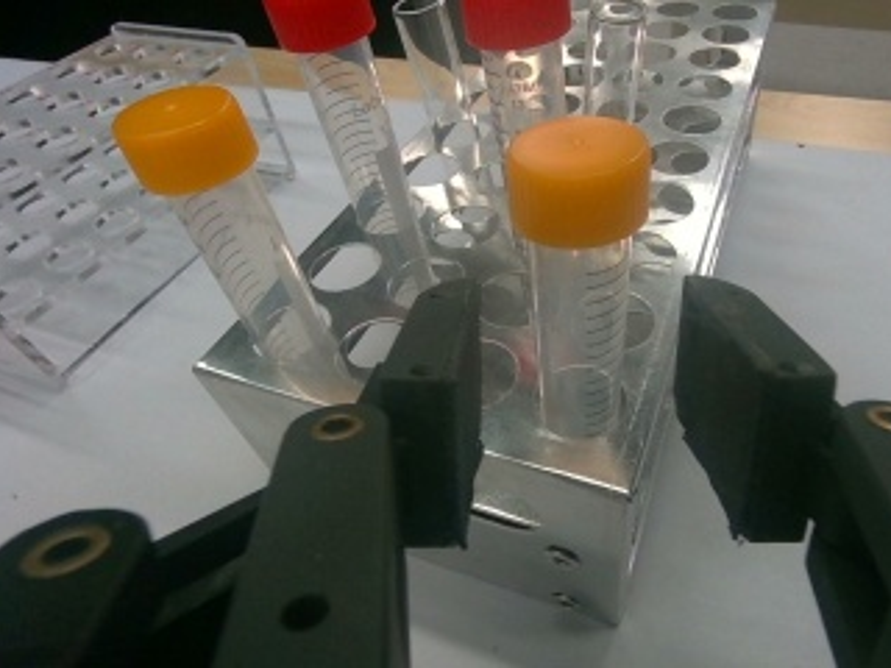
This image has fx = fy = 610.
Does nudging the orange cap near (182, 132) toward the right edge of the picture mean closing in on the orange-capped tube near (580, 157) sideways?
Yes

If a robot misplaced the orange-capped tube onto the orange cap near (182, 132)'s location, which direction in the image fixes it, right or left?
Right

